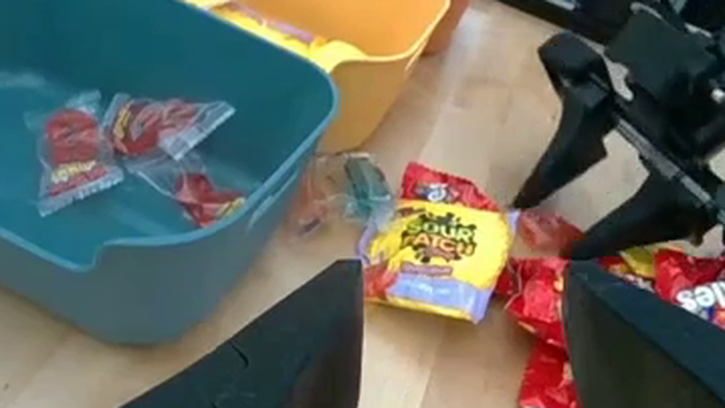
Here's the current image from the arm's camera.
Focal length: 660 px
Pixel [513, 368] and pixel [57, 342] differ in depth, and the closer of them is pixel [57, 342].
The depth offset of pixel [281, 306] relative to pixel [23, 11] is -25.6 centimetres.
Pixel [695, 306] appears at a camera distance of 32.3 centimetres.
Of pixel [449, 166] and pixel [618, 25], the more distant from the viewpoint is pixel [618, 25].
